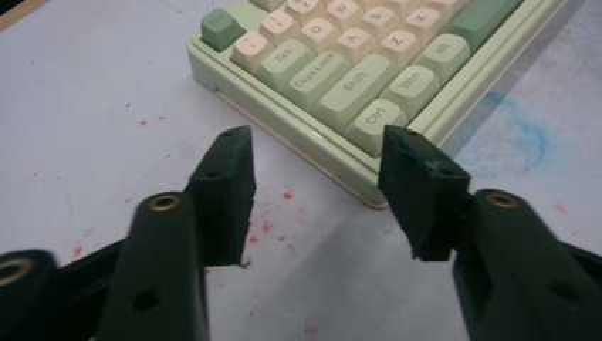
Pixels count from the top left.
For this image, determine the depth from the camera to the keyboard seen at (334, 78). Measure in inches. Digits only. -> 5.5
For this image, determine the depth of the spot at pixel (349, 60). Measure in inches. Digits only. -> 5.7
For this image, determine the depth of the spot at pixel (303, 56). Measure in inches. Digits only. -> 5.8
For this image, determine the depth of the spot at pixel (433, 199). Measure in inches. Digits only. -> 3.0
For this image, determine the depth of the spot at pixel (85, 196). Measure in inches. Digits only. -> 6.7
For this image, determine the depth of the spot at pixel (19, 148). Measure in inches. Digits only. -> 7.9
